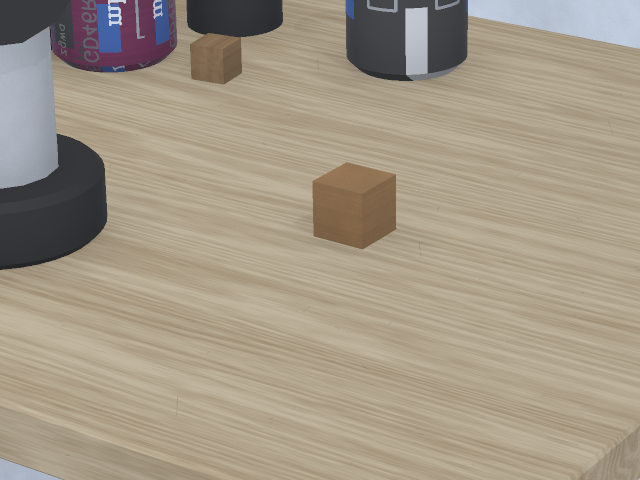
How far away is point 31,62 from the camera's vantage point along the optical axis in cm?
118.7

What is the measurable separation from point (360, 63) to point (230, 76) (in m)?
0.076

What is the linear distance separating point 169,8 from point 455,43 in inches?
6.77

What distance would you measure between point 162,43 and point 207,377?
0.412 meters

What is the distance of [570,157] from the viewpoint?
4.328 ft

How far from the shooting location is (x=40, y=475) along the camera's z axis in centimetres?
213.9

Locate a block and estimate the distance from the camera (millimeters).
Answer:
(354, 205), 1206 millimeters

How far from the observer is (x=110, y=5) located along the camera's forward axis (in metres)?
1.432

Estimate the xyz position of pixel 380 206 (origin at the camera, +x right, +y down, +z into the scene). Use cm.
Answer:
(3.0, -1.7, 121.7)

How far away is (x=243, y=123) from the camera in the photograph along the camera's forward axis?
137.4 centimetres

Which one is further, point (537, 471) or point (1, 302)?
point (1, 302)

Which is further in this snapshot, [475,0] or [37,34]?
[475,0]

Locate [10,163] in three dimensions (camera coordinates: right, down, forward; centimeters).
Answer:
(-15.1, -3.7, 119.8)

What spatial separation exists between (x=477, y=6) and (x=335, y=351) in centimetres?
64.1

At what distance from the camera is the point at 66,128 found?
137.2cm

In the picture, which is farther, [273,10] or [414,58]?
[273,10]

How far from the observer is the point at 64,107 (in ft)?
4.602

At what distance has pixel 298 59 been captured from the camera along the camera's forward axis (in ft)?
4.824
